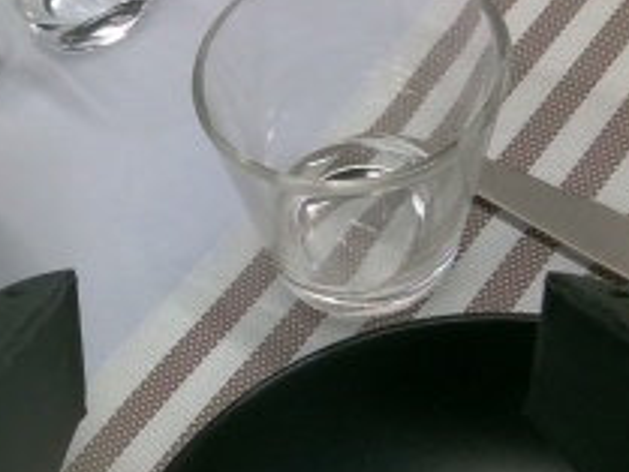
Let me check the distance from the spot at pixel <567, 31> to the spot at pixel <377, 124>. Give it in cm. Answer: 8.8
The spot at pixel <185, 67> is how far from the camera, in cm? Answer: 28.1
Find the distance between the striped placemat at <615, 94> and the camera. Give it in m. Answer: 0.245
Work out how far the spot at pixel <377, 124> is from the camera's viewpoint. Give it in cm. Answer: 23.6
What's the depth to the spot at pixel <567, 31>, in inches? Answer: 10.3
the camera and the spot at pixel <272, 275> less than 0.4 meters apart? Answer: yep
